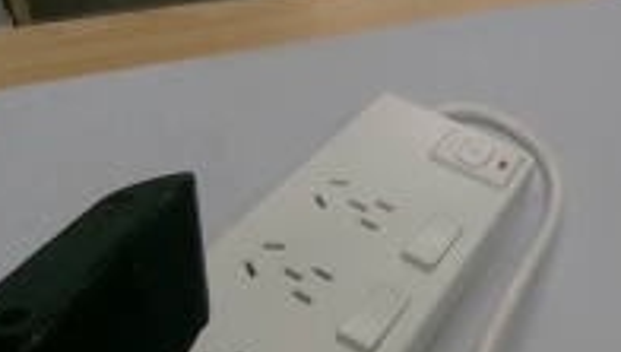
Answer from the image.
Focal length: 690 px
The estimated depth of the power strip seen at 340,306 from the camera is 25.0 centimetres.
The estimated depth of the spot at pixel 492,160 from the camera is 30.5 centimetres.
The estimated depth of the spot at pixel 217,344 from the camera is 24.0 centimetres.
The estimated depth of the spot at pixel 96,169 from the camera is 33.9 centimetres.
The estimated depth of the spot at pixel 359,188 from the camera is 29.5 centimetres.
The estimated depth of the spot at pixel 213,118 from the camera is 36.8 centimetres.
